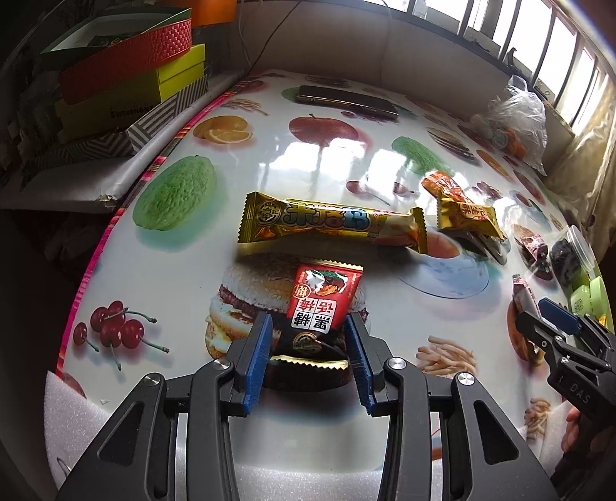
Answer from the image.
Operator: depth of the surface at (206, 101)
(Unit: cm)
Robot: 31.6
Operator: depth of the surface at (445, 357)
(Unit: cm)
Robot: 12.7
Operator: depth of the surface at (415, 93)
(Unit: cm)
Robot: 43.8
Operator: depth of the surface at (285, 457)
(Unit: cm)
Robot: 9.0
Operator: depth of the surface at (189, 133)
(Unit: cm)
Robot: 22.5
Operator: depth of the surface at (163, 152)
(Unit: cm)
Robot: 20.8
